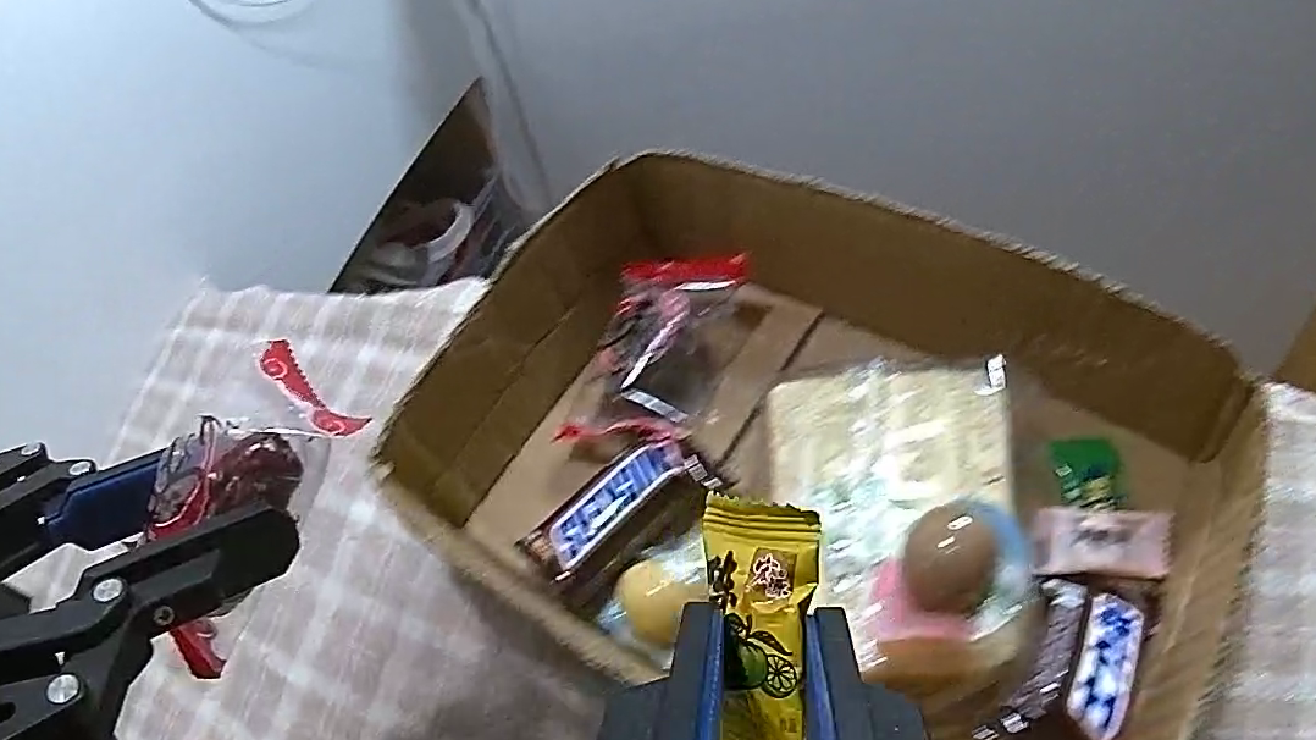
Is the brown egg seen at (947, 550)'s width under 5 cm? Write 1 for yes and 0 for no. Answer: 1
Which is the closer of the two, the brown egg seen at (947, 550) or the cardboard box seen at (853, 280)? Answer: The brown egg
